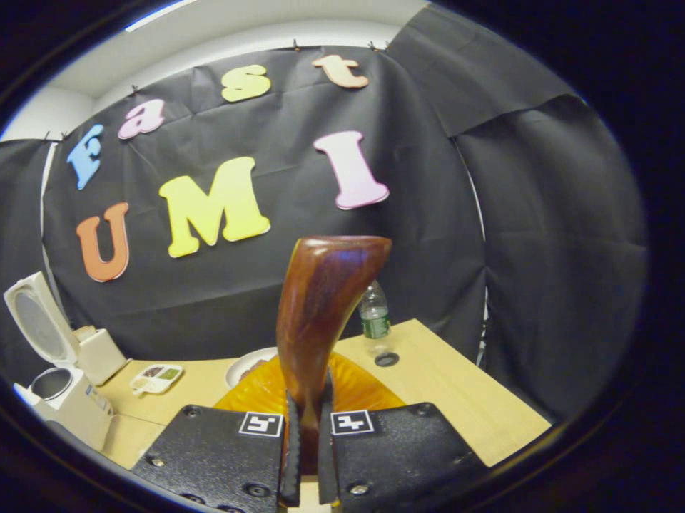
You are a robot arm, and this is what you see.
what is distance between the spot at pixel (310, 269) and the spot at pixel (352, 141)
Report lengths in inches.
29 inches
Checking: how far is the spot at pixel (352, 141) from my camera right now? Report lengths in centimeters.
67 centimeters
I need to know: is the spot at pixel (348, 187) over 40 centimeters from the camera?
yes
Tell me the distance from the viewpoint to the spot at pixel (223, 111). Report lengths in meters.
0.60 meters
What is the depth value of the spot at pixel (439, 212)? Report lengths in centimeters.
72 centimeters
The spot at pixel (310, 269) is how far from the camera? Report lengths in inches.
3 inches
